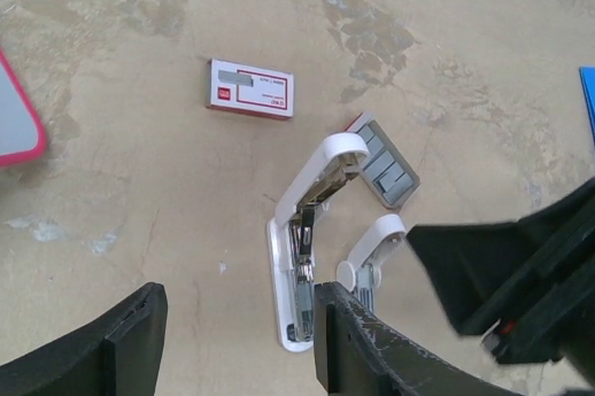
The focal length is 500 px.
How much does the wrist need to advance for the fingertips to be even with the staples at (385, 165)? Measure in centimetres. Roughly 24.2 cm.
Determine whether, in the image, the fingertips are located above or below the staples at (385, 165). The fingertips appear below the staples at (385, 165) in the image.
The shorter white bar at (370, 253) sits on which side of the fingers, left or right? Right, I think.
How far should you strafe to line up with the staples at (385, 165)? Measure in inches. My estimate is 4.3 in right.
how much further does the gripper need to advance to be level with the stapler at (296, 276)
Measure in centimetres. Something like 12.8 cm.
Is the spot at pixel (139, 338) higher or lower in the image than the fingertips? The spot at pixel (139, 338) is lower in the image.
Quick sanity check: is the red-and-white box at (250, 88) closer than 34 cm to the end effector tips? yes
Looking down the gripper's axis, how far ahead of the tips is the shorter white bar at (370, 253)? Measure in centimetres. Something like 14.5 cm.
